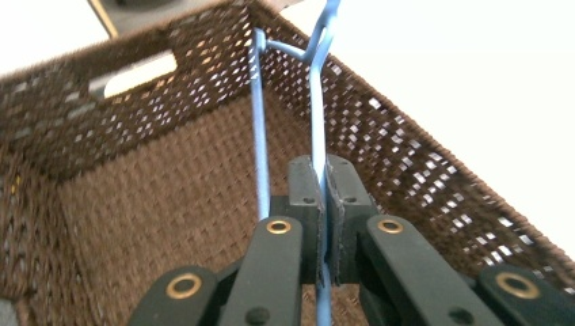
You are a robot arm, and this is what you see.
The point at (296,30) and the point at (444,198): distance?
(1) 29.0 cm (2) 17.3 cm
2
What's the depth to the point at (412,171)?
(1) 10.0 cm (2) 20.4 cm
2
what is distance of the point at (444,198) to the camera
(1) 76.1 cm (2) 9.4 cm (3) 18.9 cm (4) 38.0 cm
3
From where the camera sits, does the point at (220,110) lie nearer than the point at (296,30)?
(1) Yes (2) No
2
